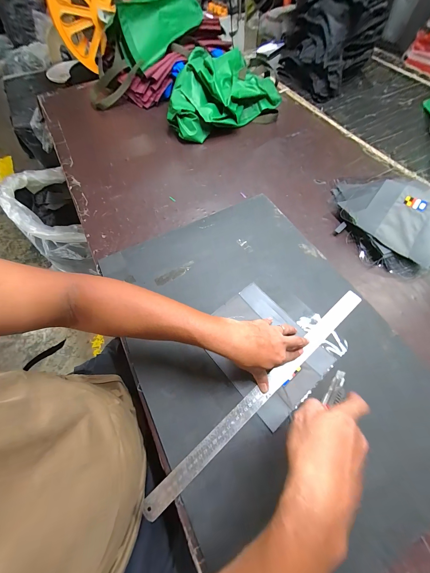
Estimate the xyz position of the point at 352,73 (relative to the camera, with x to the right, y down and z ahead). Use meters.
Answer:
(0.630, -0.974, 0.999)

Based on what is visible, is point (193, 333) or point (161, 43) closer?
point (193, 333)

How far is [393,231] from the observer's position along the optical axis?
1.684 ft

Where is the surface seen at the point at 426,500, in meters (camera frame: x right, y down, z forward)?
(0.297, 0.300, 0.307)

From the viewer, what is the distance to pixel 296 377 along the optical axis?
1.298ft

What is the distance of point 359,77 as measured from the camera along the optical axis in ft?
3.31

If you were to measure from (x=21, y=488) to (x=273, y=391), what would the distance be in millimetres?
336

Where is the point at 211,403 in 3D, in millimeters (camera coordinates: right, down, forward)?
(-6, 204, 381)

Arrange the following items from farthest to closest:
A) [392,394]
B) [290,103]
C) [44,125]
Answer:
[44,125] > [290,103] > [392,394]

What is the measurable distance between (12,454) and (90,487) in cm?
10.2

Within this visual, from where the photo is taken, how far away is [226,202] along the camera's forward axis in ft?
2.02

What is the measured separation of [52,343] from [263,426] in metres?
1.26

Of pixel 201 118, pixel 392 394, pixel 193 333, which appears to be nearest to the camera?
pixel 193 333

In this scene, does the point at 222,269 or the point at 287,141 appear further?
the point at 287,141

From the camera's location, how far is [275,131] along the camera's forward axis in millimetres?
778

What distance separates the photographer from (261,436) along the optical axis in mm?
358

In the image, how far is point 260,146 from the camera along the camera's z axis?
0.74 meters

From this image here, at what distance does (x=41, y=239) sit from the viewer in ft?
3.19

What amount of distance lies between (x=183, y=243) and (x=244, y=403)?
373 mm

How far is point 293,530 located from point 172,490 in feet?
0.70

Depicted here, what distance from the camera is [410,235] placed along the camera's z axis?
512mm

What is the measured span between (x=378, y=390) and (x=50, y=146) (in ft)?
4.88

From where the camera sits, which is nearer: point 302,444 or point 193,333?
point 302,444
